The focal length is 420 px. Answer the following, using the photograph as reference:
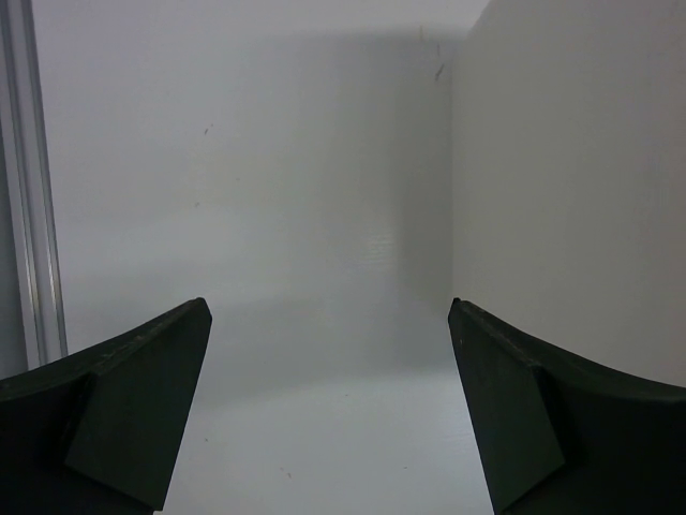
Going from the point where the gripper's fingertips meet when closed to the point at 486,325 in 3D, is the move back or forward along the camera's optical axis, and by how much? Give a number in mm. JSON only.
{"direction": "back", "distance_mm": 35}

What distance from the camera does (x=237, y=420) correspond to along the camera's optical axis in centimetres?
36.2

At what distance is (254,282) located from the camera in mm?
364

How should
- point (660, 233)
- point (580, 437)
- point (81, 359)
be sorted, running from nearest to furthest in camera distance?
point (580, 437) < point (81, 359) < point (660, 233)

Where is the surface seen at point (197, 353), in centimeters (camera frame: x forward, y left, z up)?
(14.1, 5.0, -3.2)

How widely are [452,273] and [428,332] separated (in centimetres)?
5.7

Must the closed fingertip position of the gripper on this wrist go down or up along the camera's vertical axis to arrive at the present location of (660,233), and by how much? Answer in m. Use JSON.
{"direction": "up", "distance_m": 0.027}

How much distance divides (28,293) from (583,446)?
17.06 inches

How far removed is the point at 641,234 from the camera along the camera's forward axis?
5.82 inches

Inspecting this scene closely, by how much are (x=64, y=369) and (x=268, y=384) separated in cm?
29.0

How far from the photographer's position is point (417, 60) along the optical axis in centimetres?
37.3

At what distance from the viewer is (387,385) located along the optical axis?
369 mm

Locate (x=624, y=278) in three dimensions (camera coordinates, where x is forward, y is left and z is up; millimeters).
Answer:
(152, -102, -7)

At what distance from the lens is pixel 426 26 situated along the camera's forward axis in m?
0.374

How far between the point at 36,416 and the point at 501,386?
95 millimetres

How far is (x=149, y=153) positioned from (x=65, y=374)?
0.320 metres

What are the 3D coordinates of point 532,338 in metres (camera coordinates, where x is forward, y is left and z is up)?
(0.102, -0.045, -0.020)

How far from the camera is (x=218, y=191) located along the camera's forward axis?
363 mm

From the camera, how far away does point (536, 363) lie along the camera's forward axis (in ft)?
0.285

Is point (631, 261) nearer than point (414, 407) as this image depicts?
Yes

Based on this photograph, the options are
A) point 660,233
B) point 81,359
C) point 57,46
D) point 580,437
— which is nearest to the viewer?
point 580,437

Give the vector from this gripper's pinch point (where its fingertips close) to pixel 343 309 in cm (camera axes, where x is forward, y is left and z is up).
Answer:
(21.8, -0.4, -2.6)

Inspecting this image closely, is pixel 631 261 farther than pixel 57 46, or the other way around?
pixel 57 46

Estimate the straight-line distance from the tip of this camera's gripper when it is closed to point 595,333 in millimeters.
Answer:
110

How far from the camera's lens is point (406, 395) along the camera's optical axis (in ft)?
1.212

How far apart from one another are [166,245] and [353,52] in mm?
235

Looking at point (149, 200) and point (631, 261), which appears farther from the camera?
point (149, 200)
